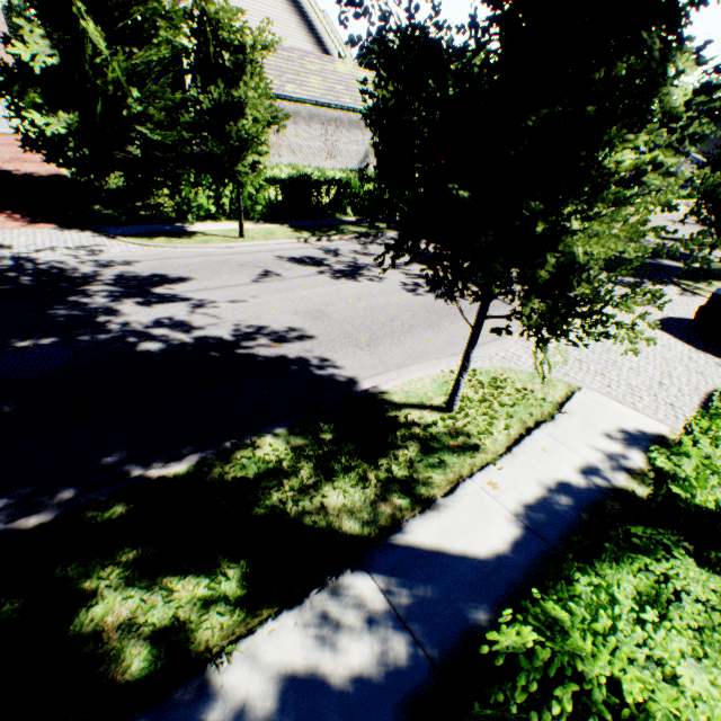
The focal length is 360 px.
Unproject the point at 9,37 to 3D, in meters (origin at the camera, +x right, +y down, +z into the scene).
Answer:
(-10.66, -9.81, 10.95)

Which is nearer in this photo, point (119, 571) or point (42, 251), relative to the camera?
point (119, 571)

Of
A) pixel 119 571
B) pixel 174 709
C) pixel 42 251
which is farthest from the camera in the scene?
pixel 42 251

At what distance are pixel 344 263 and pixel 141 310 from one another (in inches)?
251

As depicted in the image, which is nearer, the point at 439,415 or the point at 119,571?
the point at 119,571

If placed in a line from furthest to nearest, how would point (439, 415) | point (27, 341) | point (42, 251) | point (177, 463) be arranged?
point (42, 251) → point (27, 341) → point (439, 415) → point (177, 463)

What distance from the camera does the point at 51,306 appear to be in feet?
24.0

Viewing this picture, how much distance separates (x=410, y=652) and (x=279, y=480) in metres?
2.04

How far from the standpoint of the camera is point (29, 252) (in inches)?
382

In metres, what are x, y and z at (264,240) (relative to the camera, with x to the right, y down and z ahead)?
(-3.47, -4.32, 12.98)

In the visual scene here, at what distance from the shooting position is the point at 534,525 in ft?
13.1

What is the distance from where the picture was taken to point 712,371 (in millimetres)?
7895

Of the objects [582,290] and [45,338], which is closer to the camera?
[582,290]

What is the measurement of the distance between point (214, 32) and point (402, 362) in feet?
33.4

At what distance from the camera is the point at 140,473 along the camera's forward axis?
418 cm

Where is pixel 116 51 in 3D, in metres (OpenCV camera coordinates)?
(-8.13, -10.31, 12.02)

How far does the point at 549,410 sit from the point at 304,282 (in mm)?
6918

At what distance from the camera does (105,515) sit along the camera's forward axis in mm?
3578

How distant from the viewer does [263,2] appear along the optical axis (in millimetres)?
21141

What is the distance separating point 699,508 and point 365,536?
120 inches

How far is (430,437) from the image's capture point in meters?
5.02

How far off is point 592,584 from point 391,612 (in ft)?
5.27

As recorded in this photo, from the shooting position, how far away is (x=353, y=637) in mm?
2924
